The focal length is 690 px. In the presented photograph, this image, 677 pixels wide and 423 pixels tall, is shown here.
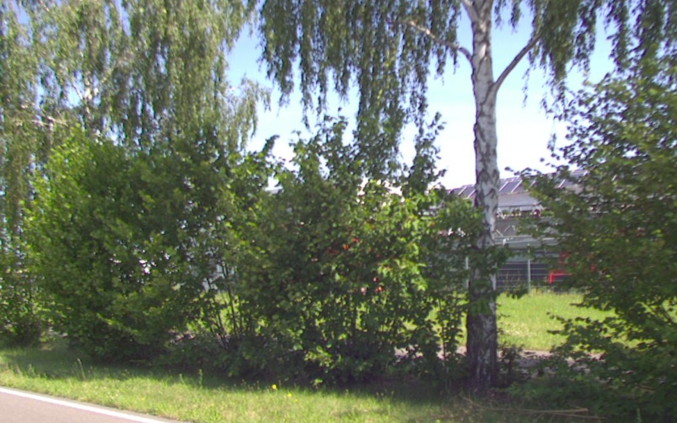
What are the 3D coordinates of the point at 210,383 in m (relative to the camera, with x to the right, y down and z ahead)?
(-1.89, 2.45, 10.04)

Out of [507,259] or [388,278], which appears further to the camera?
[388,278]

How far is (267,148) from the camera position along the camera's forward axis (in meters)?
10.8

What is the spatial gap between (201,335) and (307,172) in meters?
3.60

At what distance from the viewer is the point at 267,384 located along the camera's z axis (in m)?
10.4

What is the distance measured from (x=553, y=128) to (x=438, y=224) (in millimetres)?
3373

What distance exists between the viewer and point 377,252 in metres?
8.87

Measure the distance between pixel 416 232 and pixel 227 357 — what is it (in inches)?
183

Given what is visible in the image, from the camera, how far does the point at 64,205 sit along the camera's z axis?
12.9 meters

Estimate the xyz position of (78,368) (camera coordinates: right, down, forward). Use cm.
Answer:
(-484, 284, 1271)

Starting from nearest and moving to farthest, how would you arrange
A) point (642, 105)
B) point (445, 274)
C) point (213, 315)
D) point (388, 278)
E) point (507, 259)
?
point (642, 105)
point (507, 259)
point (388, 278)
point (445, 274)
point (213, 315)

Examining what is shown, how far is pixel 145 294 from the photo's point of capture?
10.6m

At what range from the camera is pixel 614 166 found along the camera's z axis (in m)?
6.76

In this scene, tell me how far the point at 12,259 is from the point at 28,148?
7.99ft

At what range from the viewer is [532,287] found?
27.5 ft

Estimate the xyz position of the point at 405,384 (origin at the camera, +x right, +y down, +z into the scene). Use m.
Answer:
(0.92, 2.31, 9.37)

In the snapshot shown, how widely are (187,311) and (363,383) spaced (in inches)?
115

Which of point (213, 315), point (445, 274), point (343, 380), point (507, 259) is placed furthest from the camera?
point (213, 315)

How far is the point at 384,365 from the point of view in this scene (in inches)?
369

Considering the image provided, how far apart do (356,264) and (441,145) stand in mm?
1887

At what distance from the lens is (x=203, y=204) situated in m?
10.9

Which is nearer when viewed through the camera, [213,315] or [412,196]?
[412,196]

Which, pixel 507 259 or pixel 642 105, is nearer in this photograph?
pixel 642 105
